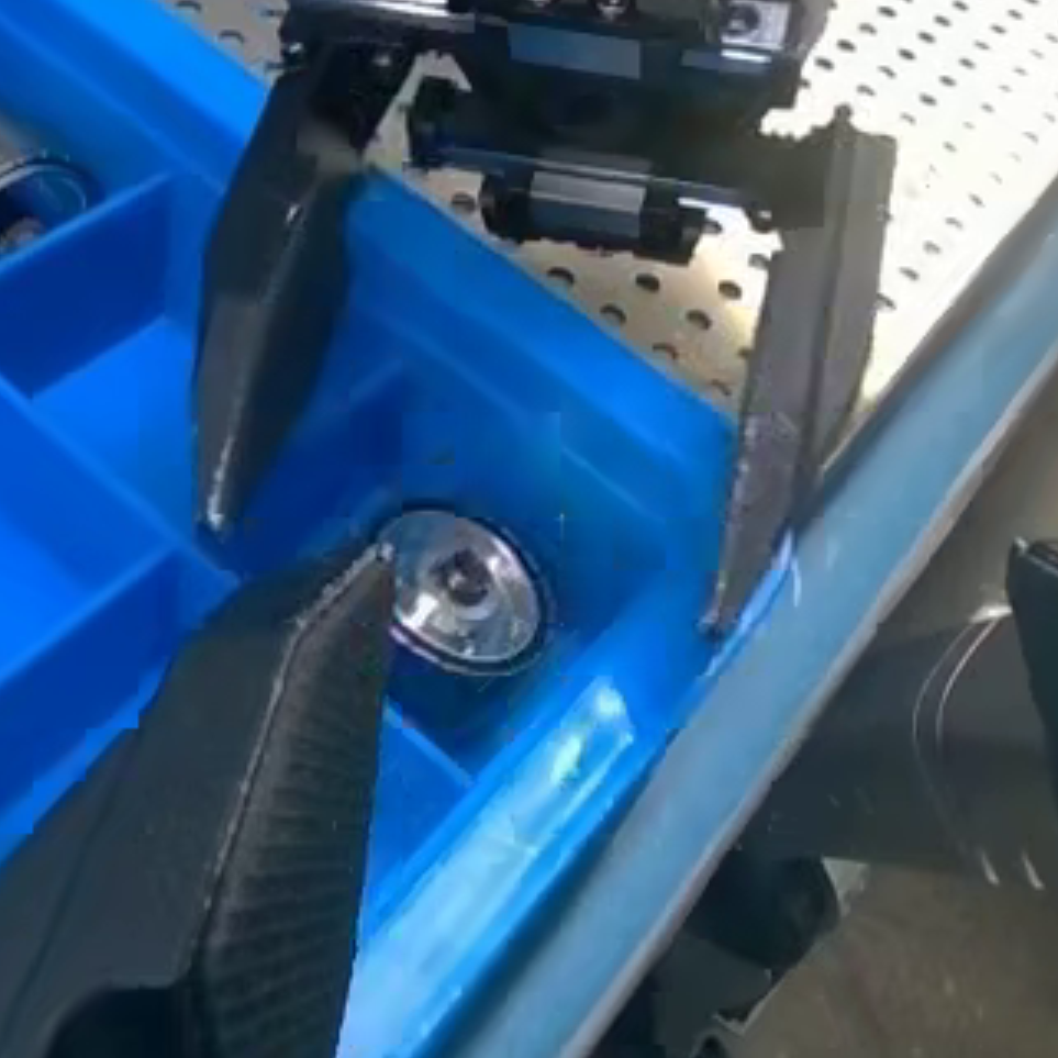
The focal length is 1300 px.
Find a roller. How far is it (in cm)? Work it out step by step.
Position in the image: (443, 591)
Endpoints: (456, 517), (476, 674)
Size in pixels = sqrt((476 - 456)^2 + (674 - 517)^2) = 158 px
True size ≈ 2.7 cm
Distance = focal length * true size / size in pixels = 1300 * 2.7 / 158 = 22.2 cm
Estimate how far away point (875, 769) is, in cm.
48.1
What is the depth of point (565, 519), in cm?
21.3
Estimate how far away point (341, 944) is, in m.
0.086
